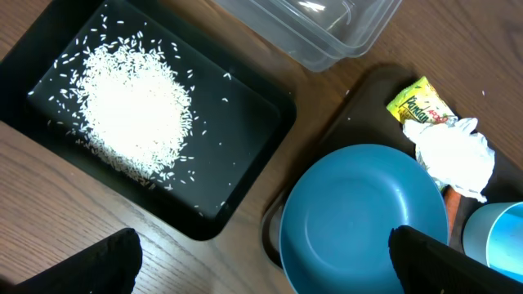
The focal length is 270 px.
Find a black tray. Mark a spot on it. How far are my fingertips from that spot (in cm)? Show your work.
Where the fingertips would meet: at (260, 242), depth ≈ 9.5 cm
Black tray: at (248, 122), depth ≈ 32.5 cm
Ahead = object depth − fingertip depth = 32.5 − 9.5 = 23.0 cm
Right of the fingertips ≈ -1.7 cm
Down from the fingertips ≈ -6.5 cm
Total distance = √(ahead² + right² + down²) = √(23.0² + (-1.7)² + (-6.5)²) = 24.0 cm
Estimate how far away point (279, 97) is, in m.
0.326
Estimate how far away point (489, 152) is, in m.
0.331
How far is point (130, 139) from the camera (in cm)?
30.5
